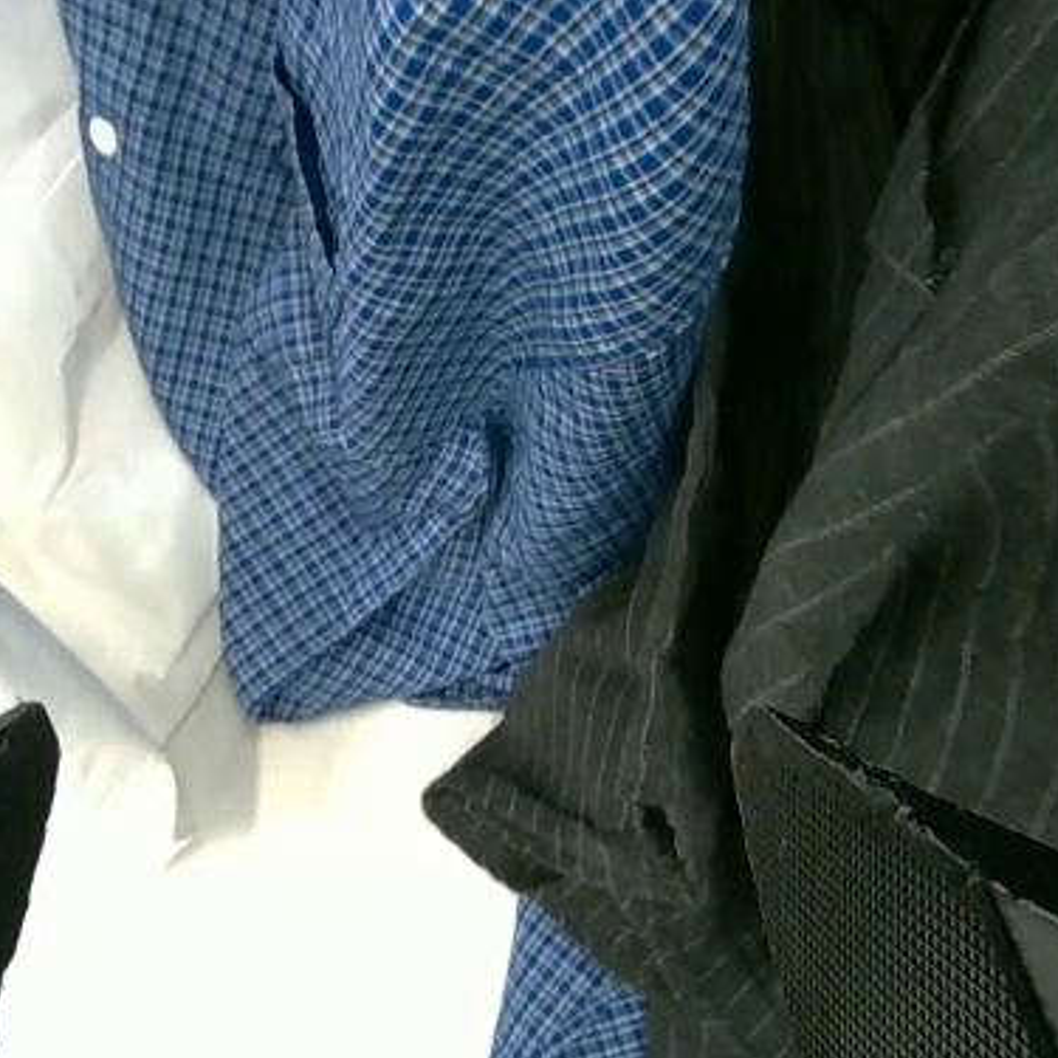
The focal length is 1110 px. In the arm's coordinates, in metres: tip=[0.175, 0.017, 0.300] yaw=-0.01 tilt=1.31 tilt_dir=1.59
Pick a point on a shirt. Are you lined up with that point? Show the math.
Shirt: pixel (413, 131)
Spot straight below the gripper: (492, 949)
Offset right in the picture: about 0.001 m
Offset up in the picture: about 0.124 m
Picture right, in the arm's axes = (cos(yaw), sin(yaw)) = (cos(-0.01), sin(-0.01)) = (1.000, -0.010)
Picture up, in the arm's axes = (-sin(yaw), cos(yaw)) = (0.010, 1.000)
Move = offset right * picture right + offset up * picture up = 0.001 * (1.000, -0.010) + 0.124 * (0.010, 1.000) = (0.002, 0.124) m
Goal = tip + move = (0.175, 0.017) + (0.002, 0.124) = (0.177, 0.141) m
Distance to move = sqrt(0.002^2 + 0.124^2) = 0.124 m
Lined up (within 0.02 m)? 0.124 >= 0.02, so no
